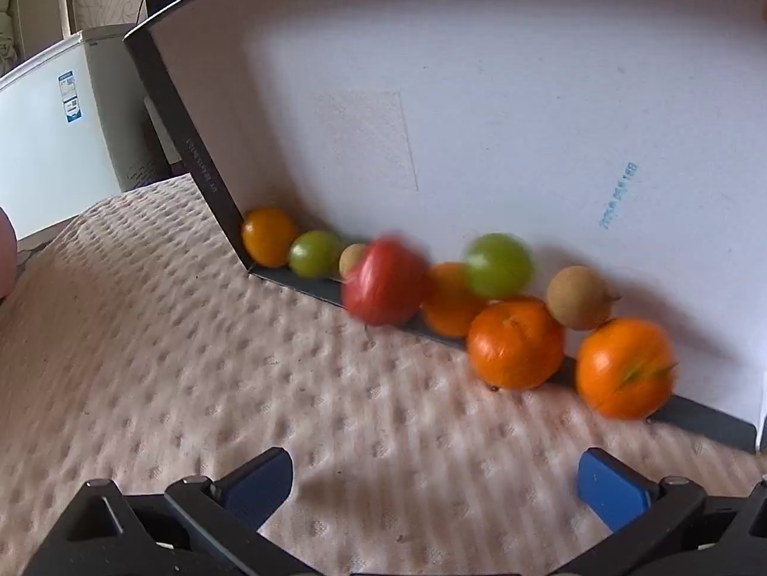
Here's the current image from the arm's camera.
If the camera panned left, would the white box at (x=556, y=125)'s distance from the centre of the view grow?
Yes
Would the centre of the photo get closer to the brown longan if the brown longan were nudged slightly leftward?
Yes
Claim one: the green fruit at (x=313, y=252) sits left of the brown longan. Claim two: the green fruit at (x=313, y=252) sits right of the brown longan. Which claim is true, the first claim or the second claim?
The first claim
